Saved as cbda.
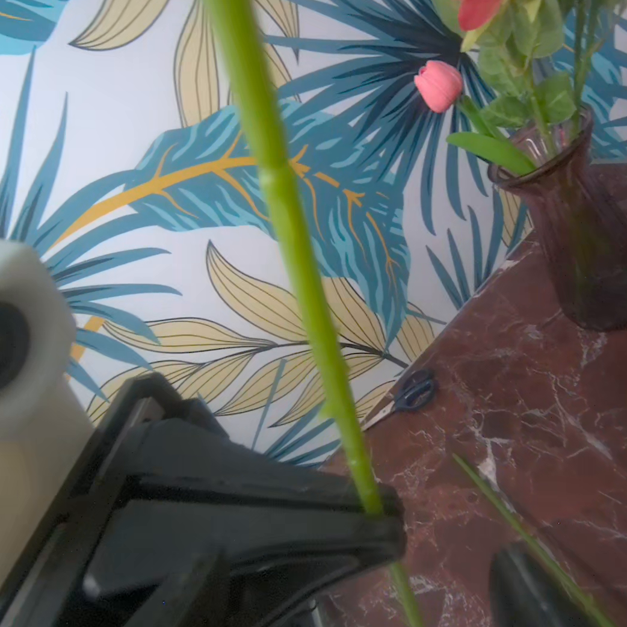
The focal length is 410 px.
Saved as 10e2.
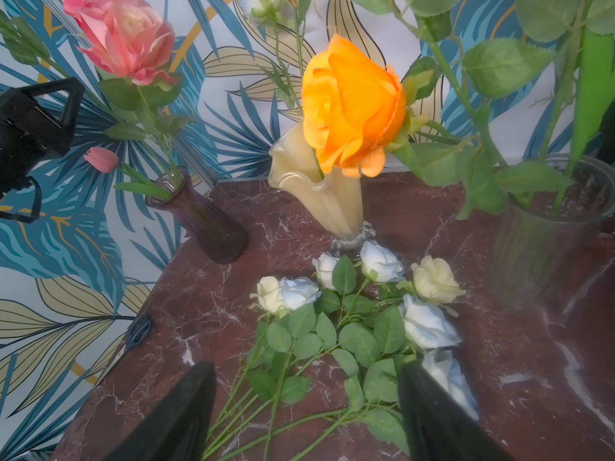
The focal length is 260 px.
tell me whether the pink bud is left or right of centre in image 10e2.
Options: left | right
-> left
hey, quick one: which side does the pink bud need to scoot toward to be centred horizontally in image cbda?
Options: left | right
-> left
